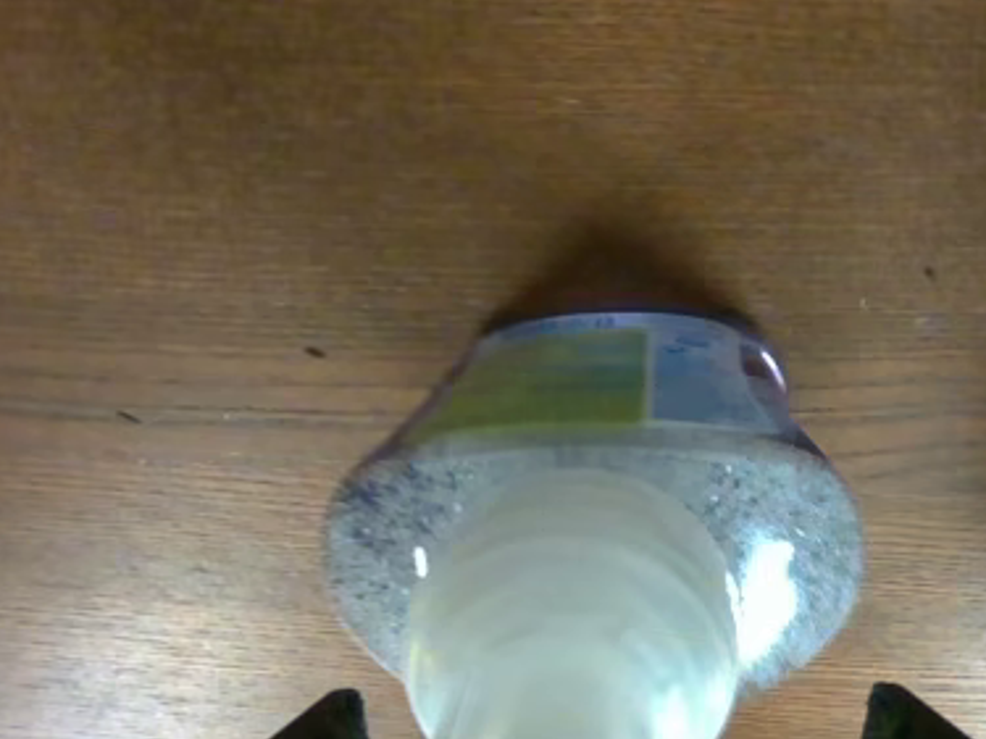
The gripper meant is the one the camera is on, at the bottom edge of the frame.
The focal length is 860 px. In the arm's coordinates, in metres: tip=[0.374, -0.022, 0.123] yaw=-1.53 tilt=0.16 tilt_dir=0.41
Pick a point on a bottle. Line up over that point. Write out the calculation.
Bottle: pixel (598, 524)
Spot straight below the gripper: (621, 670)
Gap right in the picture ≈ -0.005 m
Gap up in the picture ≈ 0.012 m
Picture right, in the arm's axes = (cos(yaw), sin(yaw)) = (cos(-1.53), sin(-1.53)) = (0.041, -0.999)
Picture up, in the arm's axes = (-sin(yaw), cos(yaw)) = (0.999, 0.041)
Move = gap right · picture right + gap up · picture up = -0.005 · (0.041, -0.999) + 0.012 · (0.999, 0.041) = (0.012, 0.005) m
New position = tip + move = (0.374, -0.022) + (0.012, 0.005) = (0.386, -0.017) m
Length of the move = √(0.012² + 0.005²) = 0.013 m
Already lined up (within 0.02 m)? 0.013 < 0.02, so yes
